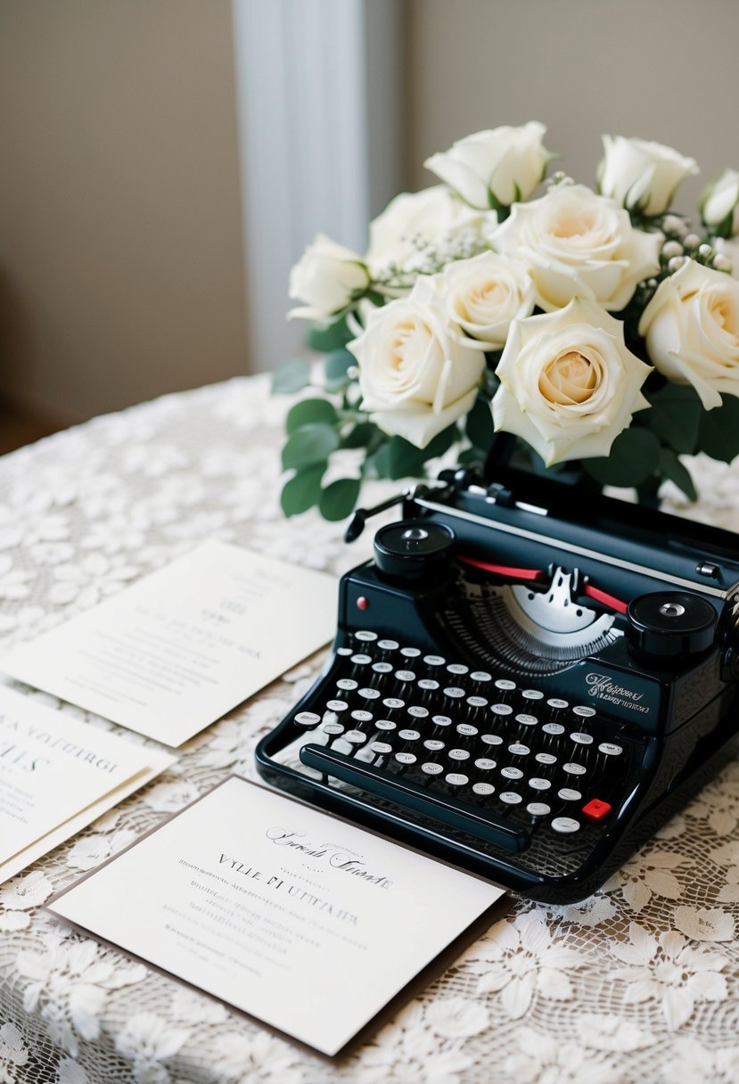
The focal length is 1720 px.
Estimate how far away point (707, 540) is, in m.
0.93
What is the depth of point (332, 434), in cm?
108.8
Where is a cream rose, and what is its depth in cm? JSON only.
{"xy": [416, 367], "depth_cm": 95.5}
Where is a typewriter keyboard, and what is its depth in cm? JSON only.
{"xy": [462, 747], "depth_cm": 88.7}
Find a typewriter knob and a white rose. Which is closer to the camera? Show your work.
Typewriter knob: at (671, 625), depth ≈ 84.2 cm
White rose: at (578, 247), depth ≈ 95.0 cm
Depths: 84.2 < 95.0
Closer: typewriter knob
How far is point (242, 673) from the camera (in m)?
1.00
